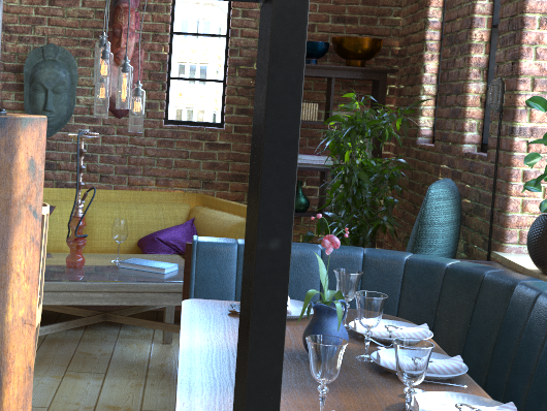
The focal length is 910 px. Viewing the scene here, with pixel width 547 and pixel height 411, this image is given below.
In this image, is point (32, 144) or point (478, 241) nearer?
point (32, 144)

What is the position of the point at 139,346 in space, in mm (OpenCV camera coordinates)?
(-748, 789, 5092)

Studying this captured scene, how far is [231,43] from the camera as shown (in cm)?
613

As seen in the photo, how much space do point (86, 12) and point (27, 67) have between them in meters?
0.54

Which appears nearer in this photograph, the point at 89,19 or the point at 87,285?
the point at 87,285

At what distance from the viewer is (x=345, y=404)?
231 cm

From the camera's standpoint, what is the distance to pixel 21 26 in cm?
599

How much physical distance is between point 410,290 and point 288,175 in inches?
136

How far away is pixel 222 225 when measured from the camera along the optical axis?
18.6ft

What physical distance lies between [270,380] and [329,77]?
5802mm

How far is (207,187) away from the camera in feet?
20.4

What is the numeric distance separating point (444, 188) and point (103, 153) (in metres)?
2.80

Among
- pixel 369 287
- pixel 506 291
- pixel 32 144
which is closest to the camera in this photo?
pixel 32 144

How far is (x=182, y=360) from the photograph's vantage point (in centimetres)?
255

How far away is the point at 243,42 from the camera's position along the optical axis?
20.1ft

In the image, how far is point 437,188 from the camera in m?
4.06

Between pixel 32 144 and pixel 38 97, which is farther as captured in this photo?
pixel 38 97

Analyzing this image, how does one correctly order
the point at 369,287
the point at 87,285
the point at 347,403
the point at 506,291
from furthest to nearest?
the point at 87,285 → the point at 369,287 → the point at 506,291 → the point at 347,403

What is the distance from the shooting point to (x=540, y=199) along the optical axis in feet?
13.2

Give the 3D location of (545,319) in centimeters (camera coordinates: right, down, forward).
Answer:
(87, 36, 307)

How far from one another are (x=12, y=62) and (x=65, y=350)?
2196 mm

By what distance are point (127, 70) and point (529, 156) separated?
1.96 m

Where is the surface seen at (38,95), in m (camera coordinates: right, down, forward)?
(-1.58, -0.74, 5.97)
